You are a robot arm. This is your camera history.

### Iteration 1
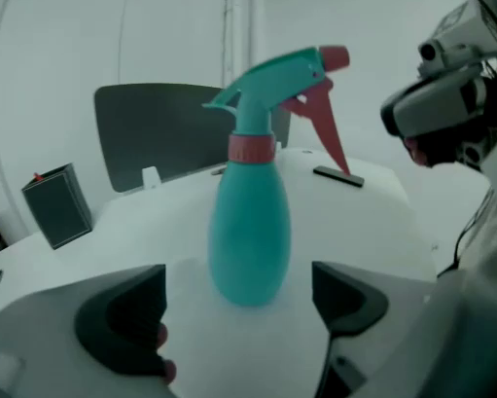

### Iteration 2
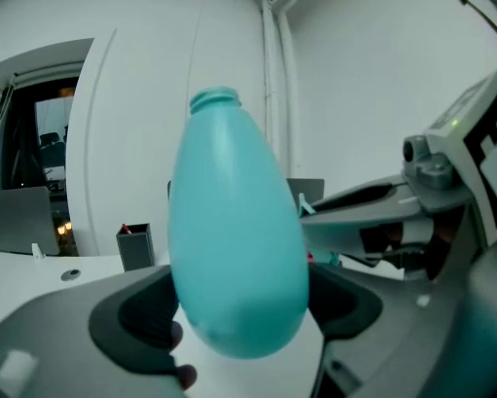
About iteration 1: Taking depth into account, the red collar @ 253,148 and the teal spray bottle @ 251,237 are five centimetres apart.
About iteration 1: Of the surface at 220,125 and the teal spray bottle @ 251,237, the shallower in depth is the teal spray bottle @ 251,237.
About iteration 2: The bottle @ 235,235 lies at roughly five centimetres from the camera.
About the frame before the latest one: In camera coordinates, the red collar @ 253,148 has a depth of eight centimetres.
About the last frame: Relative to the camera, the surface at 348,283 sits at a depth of five centimetres.
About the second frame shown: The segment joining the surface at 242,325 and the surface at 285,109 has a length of one hundred nineteen centimetres.
